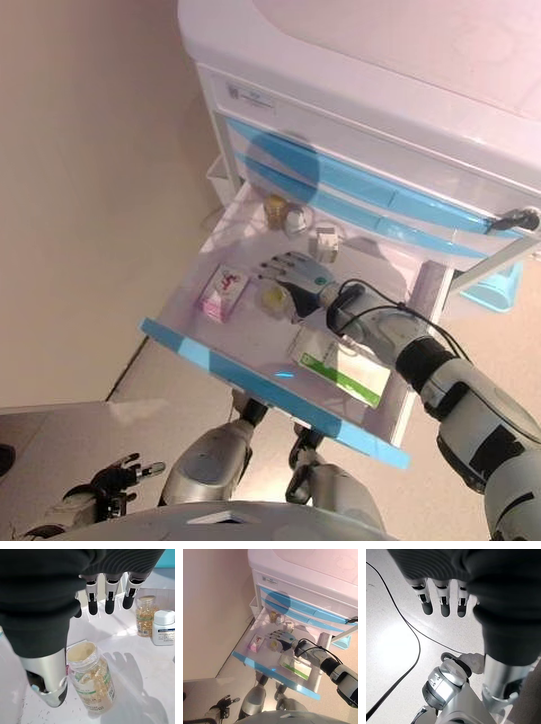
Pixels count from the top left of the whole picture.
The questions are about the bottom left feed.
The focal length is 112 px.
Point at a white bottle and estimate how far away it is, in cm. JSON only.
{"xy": [164, 627], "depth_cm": 22.7}
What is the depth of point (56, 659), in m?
0.063
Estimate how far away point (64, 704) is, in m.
0.190
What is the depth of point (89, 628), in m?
0.281
